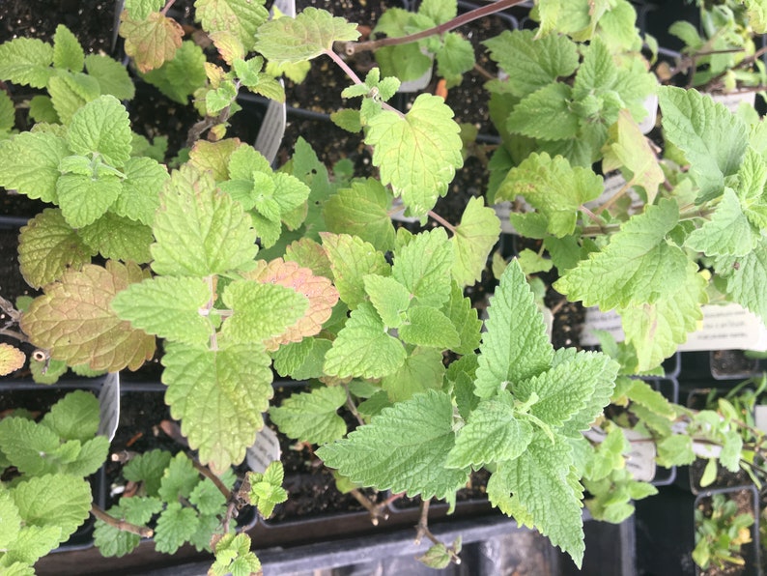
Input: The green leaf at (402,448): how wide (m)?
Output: 0.041
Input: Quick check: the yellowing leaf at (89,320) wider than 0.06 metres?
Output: Nope.
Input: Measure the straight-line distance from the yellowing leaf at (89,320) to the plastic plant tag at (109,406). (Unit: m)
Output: 0.095
